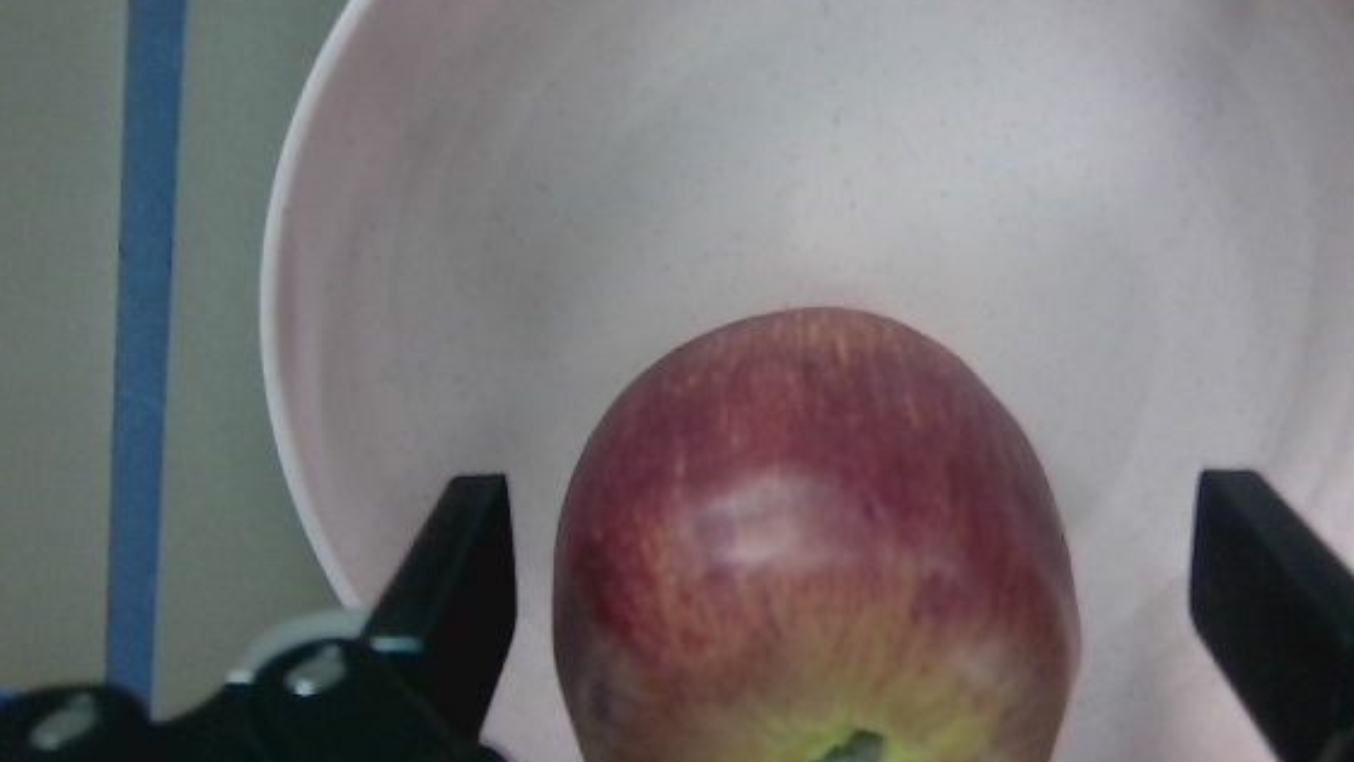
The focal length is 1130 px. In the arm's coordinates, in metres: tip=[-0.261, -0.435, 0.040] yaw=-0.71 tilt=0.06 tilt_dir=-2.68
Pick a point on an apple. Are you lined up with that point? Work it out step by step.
Apple: pixel (813, 589)
Going straight down, the gripper lands at: (848, 507)
Gap right in the image ≈ -0.005 m
Gap up in the image ≈ 0.004 m
Image right, in the arm's axes = (cos(yaw), sin(yaw)) = (cos(-0.71), sin(-0.71)) = (0.758, -0.652)
Image up, in the arm's axes = (-sin(yaw), cos(yaw)) = (0.652, 0.758)
Move = gap right * image right + gap up * image up = -0.005 * (0.758, -0.652) + 0.004 * (0.652, 0.758) = (-0.001, 0.006) m
New position = tip + move = (-0.261, -0.435) + (-0.001, 0.006) = (-0.262, -0.429) m
Distance to move = sqrt((-0.001)^2 + 0.006^2) = 0.006 m
Lined up (within 0.02 m)? 0.006 < 0.02, so yes
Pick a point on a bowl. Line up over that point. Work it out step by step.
Bowl: pixel (980, 20)
Going straight down, the gripper lands at: (848, 507)
Gap right in the image ≈ 0.022 m
Gap up in the image ≈ 0.064 m
Image right, in the arm's axes = (cos(yaw), sin(yaw)) = (cos(-0.71), sin(-0.71)) = (0.758, -0.652)
Image up, in the arm's axes = (-sin(yaw), cos(yaw)) = (0.652, 0.758)
Move = gap right * image right + gap up * image up = 0.022 * (0.758, -0.652) + 0.064 * (0.652, 0.758) = (0.058, 0.034) m
New position = tip + move = (-0.261, -0.435) + (0.058, 0.034) = (-0.203, -0.401) m
Distance to move = sqrt(0.058^2 + 0.034^2) = 0.067 m
Already lined up (within 0.02 m)? 0.067 >= 0.02, so no
